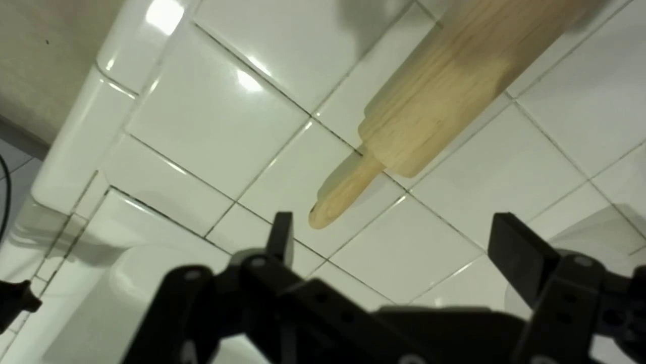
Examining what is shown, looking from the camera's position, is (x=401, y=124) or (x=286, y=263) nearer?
(x=286, y=263)

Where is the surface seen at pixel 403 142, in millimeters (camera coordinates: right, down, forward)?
(52, -27, 246)

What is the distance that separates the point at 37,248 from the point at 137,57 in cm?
23.9

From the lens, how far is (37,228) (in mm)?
359

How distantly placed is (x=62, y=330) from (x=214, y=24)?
1.370ft

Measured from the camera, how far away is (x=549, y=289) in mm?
94

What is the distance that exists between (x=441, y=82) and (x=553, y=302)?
0.166m

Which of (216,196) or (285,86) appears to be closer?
(285,86)

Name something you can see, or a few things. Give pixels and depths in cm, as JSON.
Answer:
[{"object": "rolling pin", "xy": [443, 91], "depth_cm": 22.9}]

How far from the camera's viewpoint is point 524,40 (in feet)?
0.692

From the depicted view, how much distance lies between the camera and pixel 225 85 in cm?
28.5

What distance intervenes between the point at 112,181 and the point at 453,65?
297 millimetres

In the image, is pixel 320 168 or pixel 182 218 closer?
pixel 320 168

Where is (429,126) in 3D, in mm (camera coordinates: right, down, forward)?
(67, -37, 238)

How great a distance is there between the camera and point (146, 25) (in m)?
0.264

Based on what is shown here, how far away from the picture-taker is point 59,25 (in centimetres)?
107.8

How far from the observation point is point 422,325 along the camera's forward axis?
0.090m

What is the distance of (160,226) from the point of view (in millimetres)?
356
